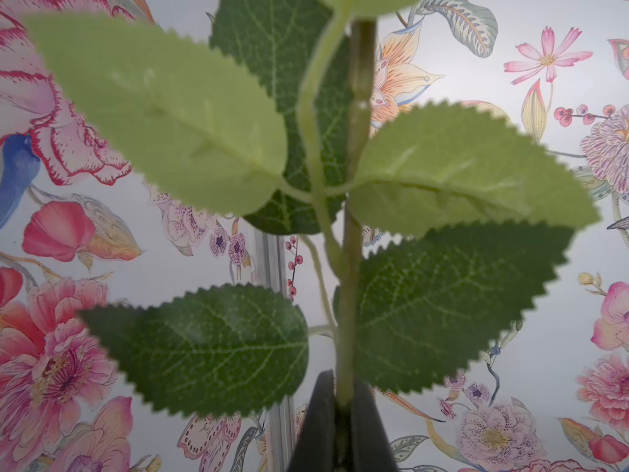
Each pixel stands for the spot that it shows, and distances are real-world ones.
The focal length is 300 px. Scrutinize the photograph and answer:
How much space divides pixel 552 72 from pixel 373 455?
43.4 cm

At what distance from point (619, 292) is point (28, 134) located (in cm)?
60.8

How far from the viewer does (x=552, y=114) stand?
332 mm

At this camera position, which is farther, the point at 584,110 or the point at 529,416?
the point at 529,416

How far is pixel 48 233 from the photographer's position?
255 mm

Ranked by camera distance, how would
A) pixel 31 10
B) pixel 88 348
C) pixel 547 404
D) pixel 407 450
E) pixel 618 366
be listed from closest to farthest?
pixel 31 10 → pixel 88 348 → pixel 618 366 → pixel 547 404 → pixel 407 450

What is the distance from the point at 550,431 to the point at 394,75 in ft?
1.681

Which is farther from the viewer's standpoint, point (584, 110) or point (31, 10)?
point (584, 110)

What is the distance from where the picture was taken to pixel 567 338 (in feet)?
1.235

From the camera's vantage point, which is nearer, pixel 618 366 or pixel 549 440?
pixel 618 366

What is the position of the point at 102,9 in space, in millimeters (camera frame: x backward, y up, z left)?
(-273, 184, 182)

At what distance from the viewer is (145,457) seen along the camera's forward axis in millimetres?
354

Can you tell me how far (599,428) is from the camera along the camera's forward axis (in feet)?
1.256

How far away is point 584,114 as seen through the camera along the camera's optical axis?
0.319 m

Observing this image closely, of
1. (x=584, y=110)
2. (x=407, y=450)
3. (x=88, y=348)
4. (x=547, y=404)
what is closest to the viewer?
(x=88, y=348)

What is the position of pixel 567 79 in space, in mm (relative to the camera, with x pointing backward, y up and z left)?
(-318, 171, -297)

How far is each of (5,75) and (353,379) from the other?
11.76 inches

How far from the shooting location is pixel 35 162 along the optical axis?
0.801ft

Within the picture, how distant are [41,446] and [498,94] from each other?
55.0cm

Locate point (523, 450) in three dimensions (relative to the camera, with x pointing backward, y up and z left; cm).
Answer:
(-43.1, -29.2, -30.6)

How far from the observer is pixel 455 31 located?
1.155 feet

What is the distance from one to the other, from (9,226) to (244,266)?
0.881 feet

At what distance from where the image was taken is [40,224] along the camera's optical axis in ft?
0.823
